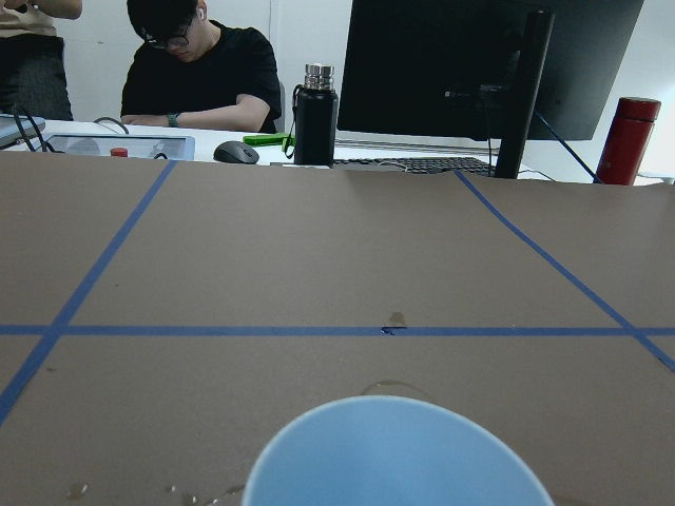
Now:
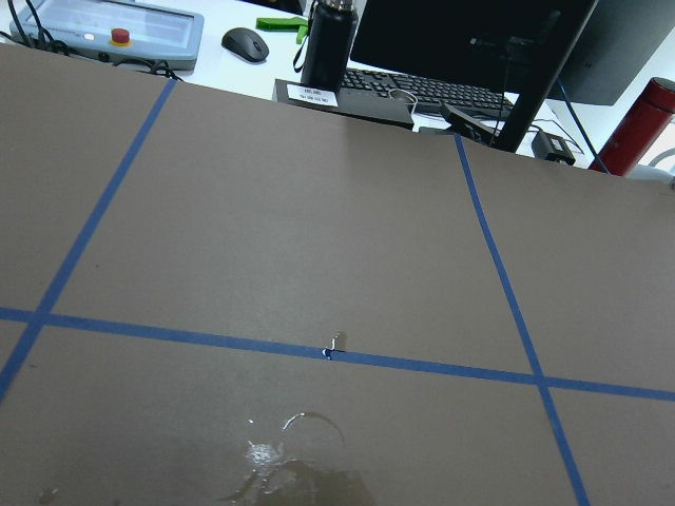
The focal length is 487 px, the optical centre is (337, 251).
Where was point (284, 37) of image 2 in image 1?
[270, 148]
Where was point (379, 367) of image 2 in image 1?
[449, 336]
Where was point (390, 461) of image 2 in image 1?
[498, 416]
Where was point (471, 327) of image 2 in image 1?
[536, 296]
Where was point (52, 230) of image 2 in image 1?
[65, 263]
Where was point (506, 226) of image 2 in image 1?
[533, 224]
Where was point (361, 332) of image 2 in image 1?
[418, 311]
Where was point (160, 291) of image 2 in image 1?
[189, 298]
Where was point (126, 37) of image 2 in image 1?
[124, 153]
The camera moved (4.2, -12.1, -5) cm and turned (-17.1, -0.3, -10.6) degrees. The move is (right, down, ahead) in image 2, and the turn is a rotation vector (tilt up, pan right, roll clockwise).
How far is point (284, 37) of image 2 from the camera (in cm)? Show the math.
In image 1: (270, 148)
Lens distortion: small
Corrected for the turn = (270, 148) rotated by (17.1, 0.3, 10.6) degrees = (302, -31)
Shift in y = -31 - 37 = -68 px
Pixels from centre = -31 - 251 = -282 px
Depth = (focal length * move down - pixels from centre * move ahead) / shift = (487 * (-12.1) - (-282) * (-5)) / (-68) = (-5892.7 - 1410) / (-68) = -7302.7 / (-68) = 107.4 cm
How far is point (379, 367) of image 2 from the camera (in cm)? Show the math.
In image 1: (449, 336)
Lens distortion: small
Corrected for the turn = (449, 336) rotated by (17.1, 0.3, 10.6) degrees = (446, 210)
Shift in y = 210 - 367 = -157 px
Pixels from centre = 210 - 251 = -41 px
Depth = (focal length * move down - pixels from centre * move ahead) / shift = (487 * (-12.1) - (-41) * (-5)) / (-157) = (-5892.7 - 205) / (-157) = -6097.7 / (-157) = 38.8 cm
